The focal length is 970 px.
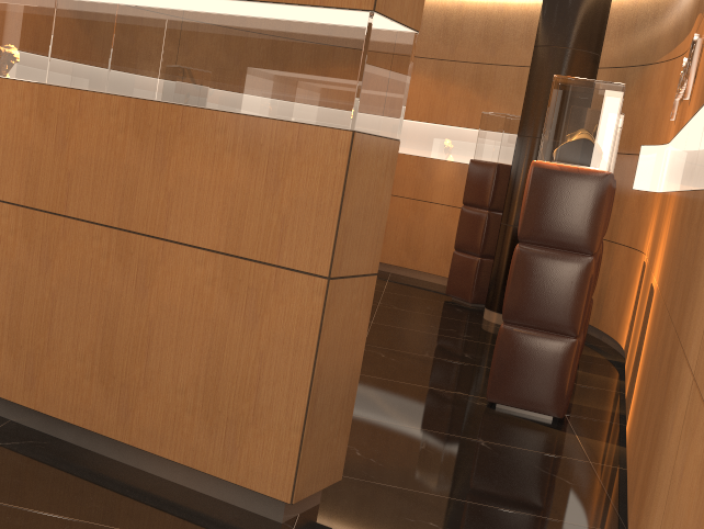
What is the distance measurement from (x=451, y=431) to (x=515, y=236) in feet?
13.9

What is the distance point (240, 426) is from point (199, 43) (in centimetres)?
143

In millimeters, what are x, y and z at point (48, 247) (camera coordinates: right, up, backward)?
(-1250, 70, -3943)

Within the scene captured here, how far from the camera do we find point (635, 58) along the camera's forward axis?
9.43 meters

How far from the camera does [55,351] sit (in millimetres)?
3944

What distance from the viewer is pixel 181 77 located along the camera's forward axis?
11.9 feet

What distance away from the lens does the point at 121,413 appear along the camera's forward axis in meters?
3.80

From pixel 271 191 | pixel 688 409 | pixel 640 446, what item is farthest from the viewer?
pixel 640 446

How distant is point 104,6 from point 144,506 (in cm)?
193

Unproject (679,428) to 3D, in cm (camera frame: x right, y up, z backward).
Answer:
(91, -46, -276)

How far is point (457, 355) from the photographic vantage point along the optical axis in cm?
741

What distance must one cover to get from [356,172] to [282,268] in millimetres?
432

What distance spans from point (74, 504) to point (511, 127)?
744 centimetres

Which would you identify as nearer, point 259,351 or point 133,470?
point 259,351

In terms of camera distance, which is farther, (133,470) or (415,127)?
(415,127)

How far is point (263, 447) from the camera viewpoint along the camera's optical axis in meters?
3.52

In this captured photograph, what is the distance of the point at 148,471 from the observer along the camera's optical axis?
12.5ft

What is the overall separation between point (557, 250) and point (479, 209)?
4.41 meters

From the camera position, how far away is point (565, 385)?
19.0ft

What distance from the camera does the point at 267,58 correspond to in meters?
3.47

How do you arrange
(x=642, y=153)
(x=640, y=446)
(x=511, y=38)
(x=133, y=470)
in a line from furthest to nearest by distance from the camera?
(x=511, y=38) → (x=642, y=153) → (x=640, y=446) → (x=133, y=470)

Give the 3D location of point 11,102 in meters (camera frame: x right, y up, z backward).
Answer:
(-1.43, 0.68, -4.01)

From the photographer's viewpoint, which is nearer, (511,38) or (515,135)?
(515,135)
